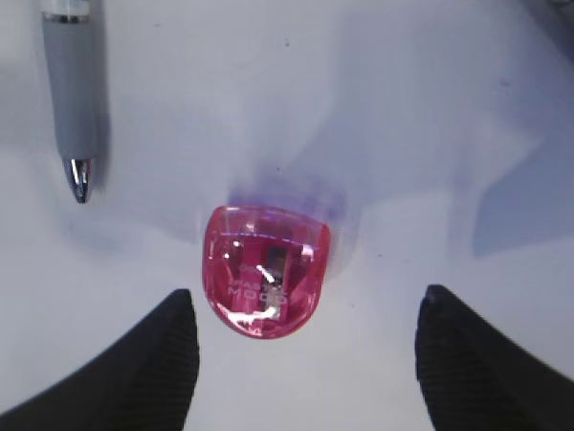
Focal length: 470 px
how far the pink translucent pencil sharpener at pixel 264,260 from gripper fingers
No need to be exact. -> My estimate: 2 centimeters.
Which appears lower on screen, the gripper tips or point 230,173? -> The gripper tips are lower in the image.
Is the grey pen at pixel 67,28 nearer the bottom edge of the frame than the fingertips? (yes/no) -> No.
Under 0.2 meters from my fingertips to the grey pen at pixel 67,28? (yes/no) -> yes
